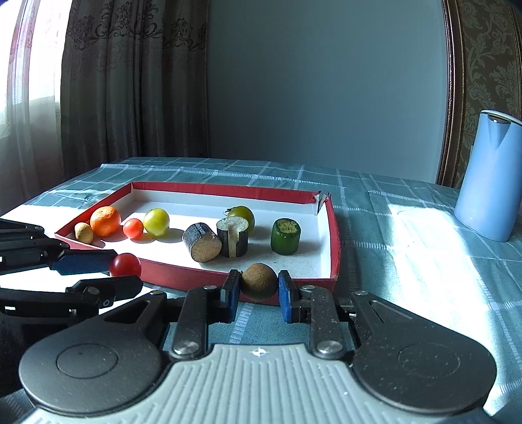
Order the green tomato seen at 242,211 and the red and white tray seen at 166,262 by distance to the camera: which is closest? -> the red and white tray
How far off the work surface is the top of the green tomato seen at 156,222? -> 3.2 cm
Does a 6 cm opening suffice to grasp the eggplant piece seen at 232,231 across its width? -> yes
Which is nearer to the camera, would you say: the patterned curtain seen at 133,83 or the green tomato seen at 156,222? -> the green tomato
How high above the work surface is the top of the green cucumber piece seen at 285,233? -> 2.9 cm
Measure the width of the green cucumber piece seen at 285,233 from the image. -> 3.1 cm
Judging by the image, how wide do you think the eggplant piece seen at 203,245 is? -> 3.2 cm
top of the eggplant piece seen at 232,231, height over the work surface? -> 3.2 cm
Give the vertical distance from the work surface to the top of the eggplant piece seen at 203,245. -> 3.3 cm
